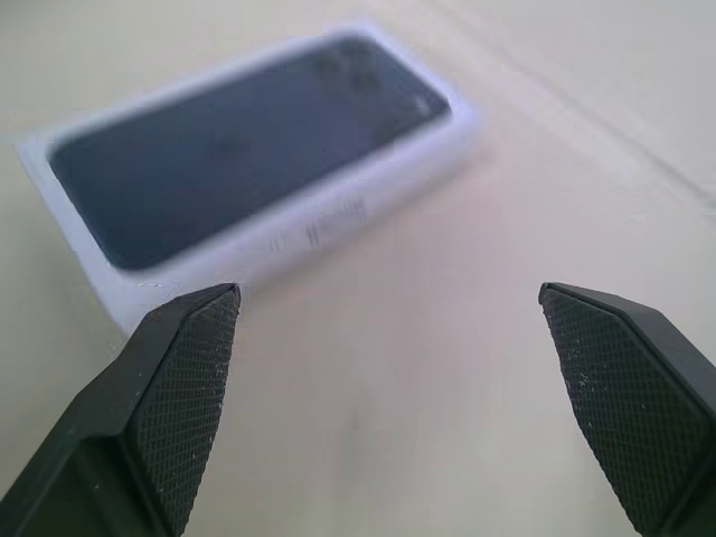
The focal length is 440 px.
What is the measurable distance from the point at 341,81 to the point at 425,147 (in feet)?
0.186

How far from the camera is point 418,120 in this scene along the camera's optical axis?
204mm

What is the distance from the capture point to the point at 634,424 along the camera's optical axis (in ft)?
0.227

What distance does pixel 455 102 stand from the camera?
0.216 m

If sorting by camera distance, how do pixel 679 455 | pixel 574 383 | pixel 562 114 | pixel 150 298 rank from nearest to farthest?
1. pixel 679 455
2. pixel 574 383
3. pixel 150 298
4. pixel 562 114

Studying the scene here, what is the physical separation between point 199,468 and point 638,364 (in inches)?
2.88

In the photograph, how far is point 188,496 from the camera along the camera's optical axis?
69 mm

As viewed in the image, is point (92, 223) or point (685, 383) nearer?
point (685, 383)

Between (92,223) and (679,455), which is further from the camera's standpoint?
(92,223)

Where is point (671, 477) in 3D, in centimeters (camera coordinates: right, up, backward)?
(4.5, -3.0, -6.2)

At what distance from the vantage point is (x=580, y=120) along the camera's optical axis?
0.260 m

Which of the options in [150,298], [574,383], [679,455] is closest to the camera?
[679,455]

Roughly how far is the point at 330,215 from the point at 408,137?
0.054m

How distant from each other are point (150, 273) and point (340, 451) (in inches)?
3.41

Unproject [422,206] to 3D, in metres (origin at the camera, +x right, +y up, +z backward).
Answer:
(0.033, 0.029, -0.209)

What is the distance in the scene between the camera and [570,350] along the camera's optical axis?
9.0cm

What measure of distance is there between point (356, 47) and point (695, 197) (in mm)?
197

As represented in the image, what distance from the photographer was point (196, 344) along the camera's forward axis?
0.075 m

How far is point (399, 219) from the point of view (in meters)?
0.203

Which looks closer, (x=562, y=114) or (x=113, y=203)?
(x=113, y=203)

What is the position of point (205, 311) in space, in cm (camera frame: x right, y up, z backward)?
(-2.7, -0.8, -8.0)

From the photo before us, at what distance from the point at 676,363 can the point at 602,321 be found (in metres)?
0.016

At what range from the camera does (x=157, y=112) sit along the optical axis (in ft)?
0.625
